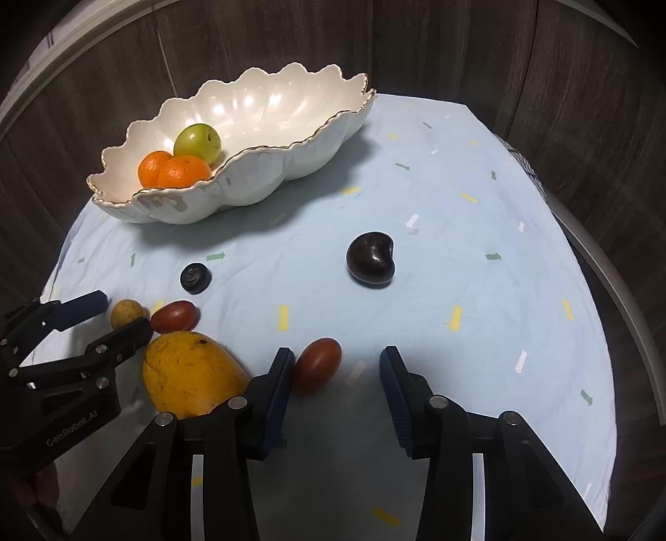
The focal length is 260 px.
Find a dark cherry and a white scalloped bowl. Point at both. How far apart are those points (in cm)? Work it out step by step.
Dark cherry: pixel (371, 265), depth ≈ 13.5 cm
White scalloped bowl: pixel (281, 125), depth ≈ 25.3 cm
Offset across the image ≈ 19.6 cm
Depth offset = 25.3 − 13.5 = 11.8 cm
Distance = √(offset across the image² + depth offset²) = √(19.6² + 11.8²) = 22.9 cm
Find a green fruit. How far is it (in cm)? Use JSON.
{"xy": [197, 140], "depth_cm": 17.8}
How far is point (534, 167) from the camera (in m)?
0.271
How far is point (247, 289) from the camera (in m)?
0.150
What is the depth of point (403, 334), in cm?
13.1
